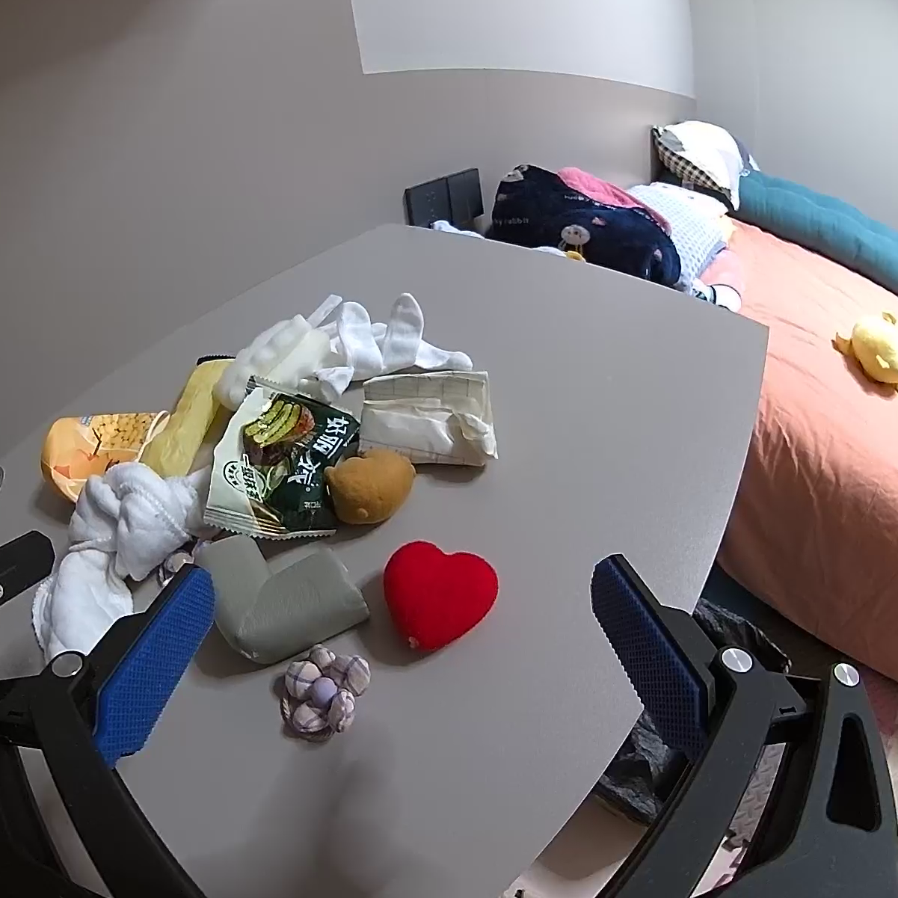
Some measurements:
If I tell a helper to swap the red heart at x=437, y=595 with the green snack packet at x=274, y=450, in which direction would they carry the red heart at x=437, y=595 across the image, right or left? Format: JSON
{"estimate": "left"}
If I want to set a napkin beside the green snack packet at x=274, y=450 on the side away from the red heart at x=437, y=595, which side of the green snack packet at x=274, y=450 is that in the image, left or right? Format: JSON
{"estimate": "left"}
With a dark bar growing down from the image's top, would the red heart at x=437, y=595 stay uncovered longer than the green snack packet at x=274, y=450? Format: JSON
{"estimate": "yes"}
